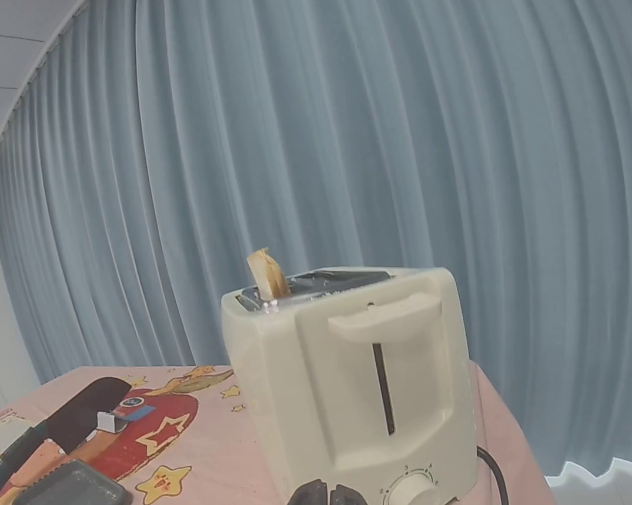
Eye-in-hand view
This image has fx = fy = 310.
Quick one: how much further out is the point at (250, 200) than the point at (439, 337)? [cm] Return JSON. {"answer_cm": 84.7}
How far is the point at (355, 331) from me, looking through this camera? [cm] Return JSON. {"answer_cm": 12.8}
the depth at the point at (113, 221)? [cm] Return JSON. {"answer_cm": 137.0}
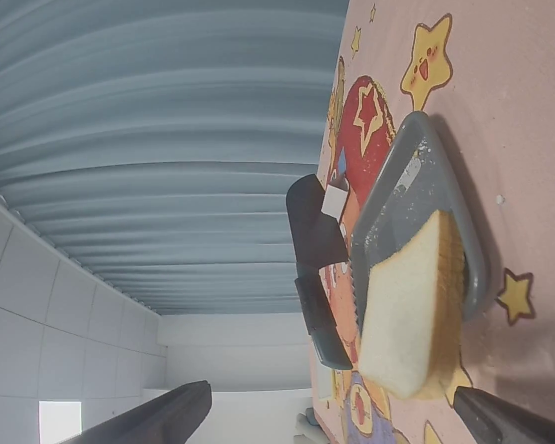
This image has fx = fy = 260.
Quick one: how much further out is the point at (339, 104) than the point at (545, 370)? [cm] Return JSON. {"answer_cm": 33.0}
How far is the point at (300, 403) from me, looking through this camera? [cm] Return JSON. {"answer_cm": 305.5}
the depth at the point at (168, 303)? [cm] Return JSON. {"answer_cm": 323.8}
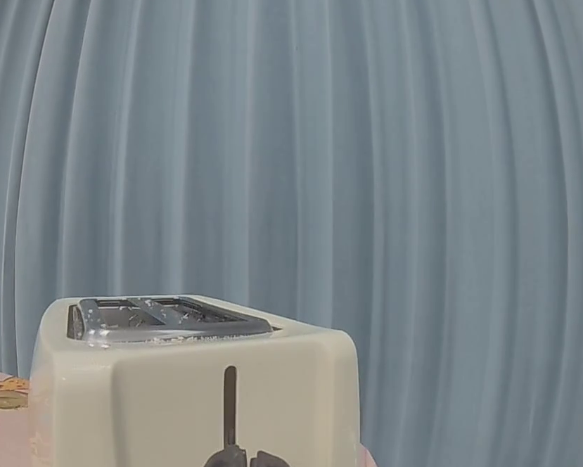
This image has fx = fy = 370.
Quick one: how much further out is the point at (77, 282) than the point at (389, 27)? [cm] Return JSON. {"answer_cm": 13.1}
How far is the point at (574, 253) from me, looking through this camera? [cm] Return JSON. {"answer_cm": 67.6}
the depth at the point at (404, 349)? [cm] Return JSON. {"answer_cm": 77.8}
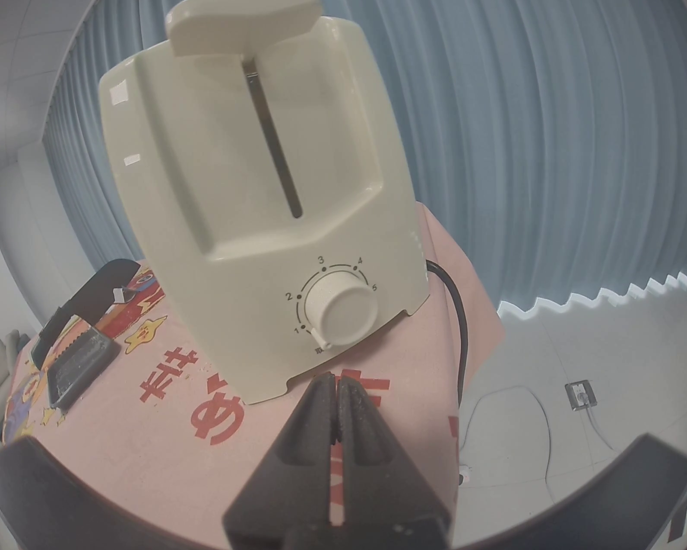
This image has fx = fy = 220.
Quick one: how much further out is the point at (504, 138) than the point at (251, 269)? [cm] Return JSON. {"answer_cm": 51.2}
How far is the point at (441, 332) from me, looking through this camera? [cm] Return JSON. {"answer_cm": 11.8}
the depth at the point at (464, 141)? [cm] Return JSON. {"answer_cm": 65.2}
